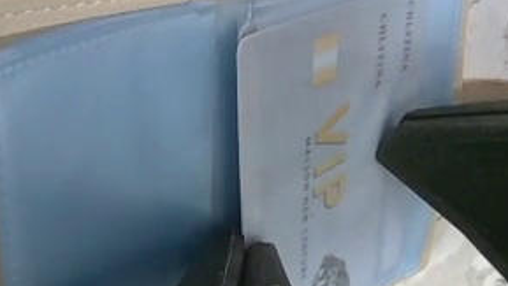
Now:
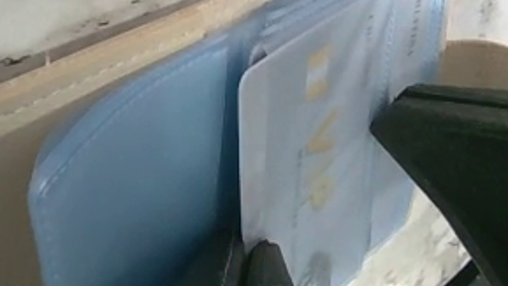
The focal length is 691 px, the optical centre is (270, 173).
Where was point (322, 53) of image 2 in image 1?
moved
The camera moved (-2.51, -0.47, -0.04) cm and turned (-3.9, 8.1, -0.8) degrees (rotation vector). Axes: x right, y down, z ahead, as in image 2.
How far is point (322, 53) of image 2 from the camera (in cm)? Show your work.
Match in image 1: it moved, so can't triangulate
Depth ≈ 14.6 cm
